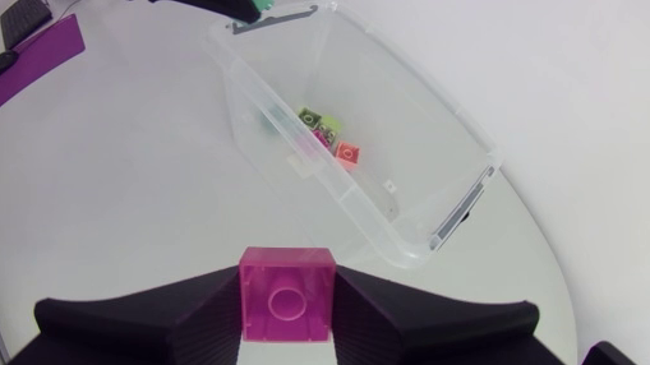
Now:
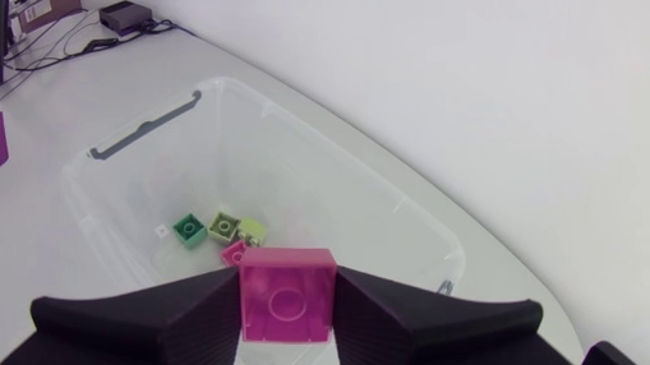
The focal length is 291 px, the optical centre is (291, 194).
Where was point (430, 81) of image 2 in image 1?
[483, 49]
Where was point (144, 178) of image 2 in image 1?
[258, 61]
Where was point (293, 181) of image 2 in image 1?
[377, 87]
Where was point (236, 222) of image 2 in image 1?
[319, 117]
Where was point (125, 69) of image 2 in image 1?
out of view
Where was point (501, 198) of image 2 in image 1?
[525, 160]
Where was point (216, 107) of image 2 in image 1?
[325, 23]
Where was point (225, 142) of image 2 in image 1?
[323, 51]
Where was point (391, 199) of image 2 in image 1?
[452, 106]
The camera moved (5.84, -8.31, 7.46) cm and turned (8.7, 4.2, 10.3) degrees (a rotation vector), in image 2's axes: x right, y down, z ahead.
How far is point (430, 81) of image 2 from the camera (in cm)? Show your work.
In image 1: (483, 49)
Lens distortion: too large to triangulate
Depth ≈ 38.7 cm
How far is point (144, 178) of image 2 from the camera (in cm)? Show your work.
In image 1: (258, 61)
Lens distortion: too large to triangulate
Depth ≈ 26.7 cm
